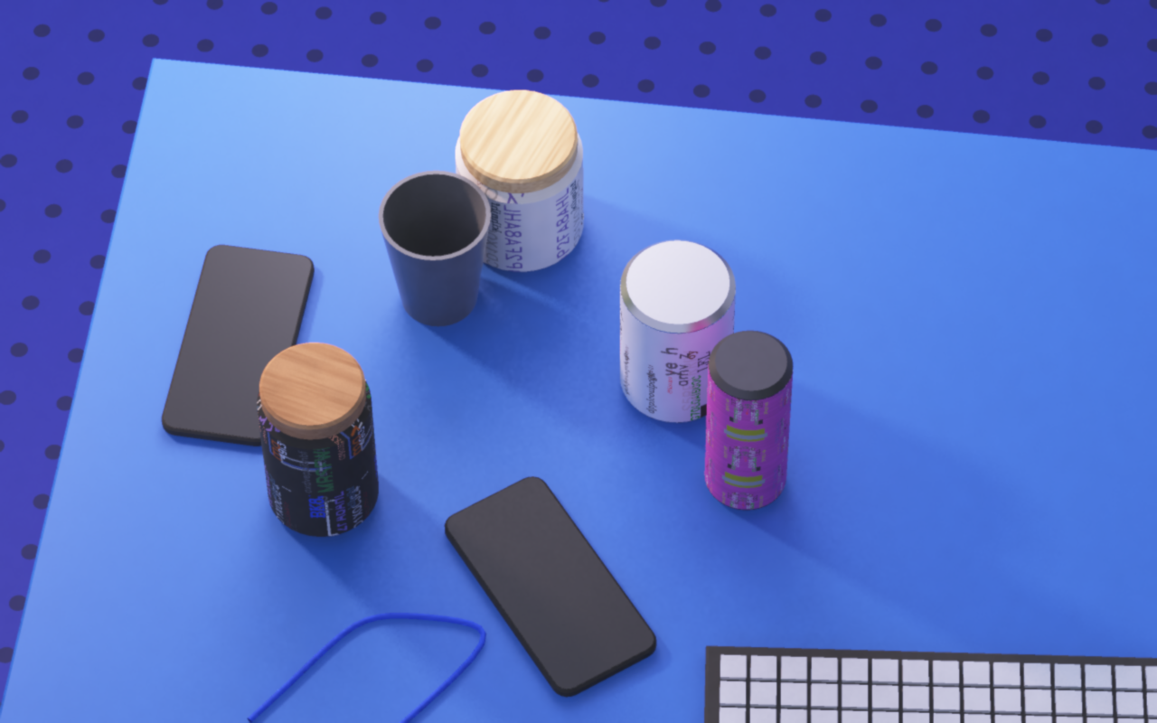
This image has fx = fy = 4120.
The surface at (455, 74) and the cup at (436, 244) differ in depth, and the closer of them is the cup at (436, 244).
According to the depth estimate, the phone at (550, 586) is 2.6m from the camera.
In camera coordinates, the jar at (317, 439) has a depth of 2.6m.
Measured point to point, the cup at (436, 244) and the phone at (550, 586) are 0.3m apart.
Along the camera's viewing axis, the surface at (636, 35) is 3.8m out.
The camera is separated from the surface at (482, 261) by 2.7m.
